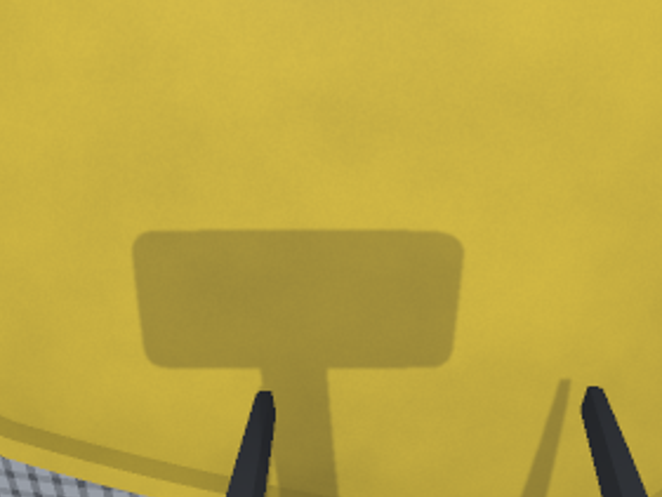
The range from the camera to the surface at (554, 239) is 13.5 centimetres.
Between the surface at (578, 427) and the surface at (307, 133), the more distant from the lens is the surface at (578, 427).
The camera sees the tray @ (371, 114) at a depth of 12.4 centimetres.
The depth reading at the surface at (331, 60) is 11.9 centimetres.
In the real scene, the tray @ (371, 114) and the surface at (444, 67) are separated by 1.8 centimetres, point to point.
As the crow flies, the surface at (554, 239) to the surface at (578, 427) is 5.9 centimetres.
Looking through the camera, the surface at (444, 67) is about 12.0 centimetres away.
